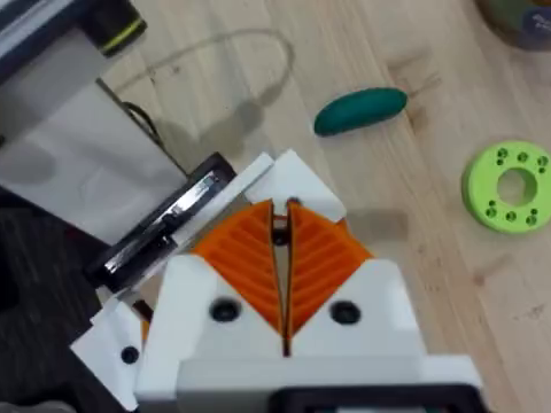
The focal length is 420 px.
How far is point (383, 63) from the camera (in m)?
0.422
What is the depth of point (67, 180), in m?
0.185
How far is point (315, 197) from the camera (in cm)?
24.7
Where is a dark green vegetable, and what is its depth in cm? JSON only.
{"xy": [364, 108], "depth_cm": 39.0}
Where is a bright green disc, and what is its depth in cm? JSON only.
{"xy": [517, 155], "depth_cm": 39.3}
